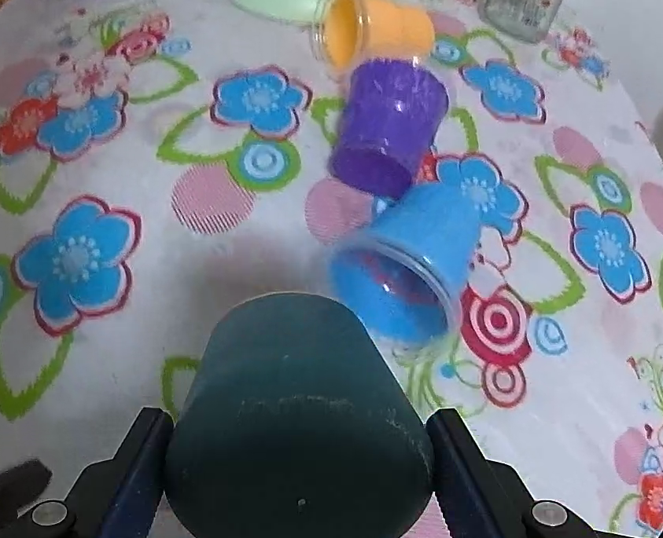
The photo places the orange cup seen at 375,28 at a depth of 0.326 metres.
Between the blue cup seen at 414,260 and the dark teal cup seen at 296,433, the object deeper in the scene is the blue cup.
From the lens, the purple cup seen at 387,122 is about 0.278 metres away.
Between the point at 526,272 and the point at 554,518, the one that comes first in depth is the point at 554,518.
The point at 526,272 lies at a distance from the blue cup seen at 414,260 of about 0.136 metres.
